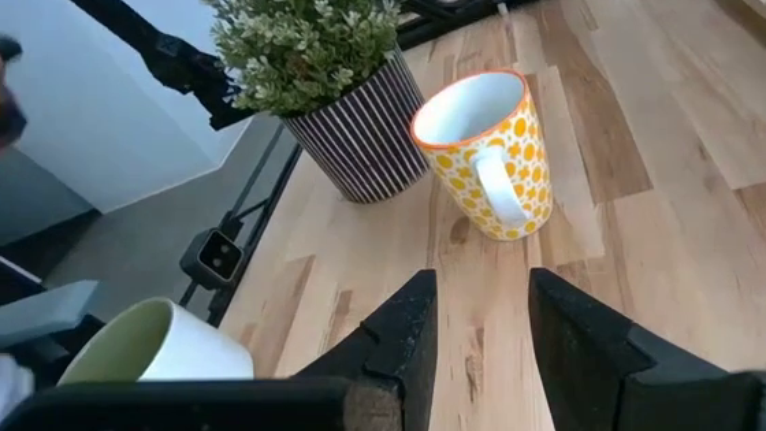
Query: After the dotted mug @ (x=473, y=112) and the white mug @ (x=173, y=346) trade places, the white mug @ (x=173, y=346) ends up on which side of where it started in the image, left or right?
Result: right
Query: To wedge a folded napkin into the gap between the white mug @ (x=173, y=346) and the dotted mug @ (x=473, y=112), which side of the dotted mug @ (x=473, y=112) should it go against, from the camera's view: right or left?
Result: left
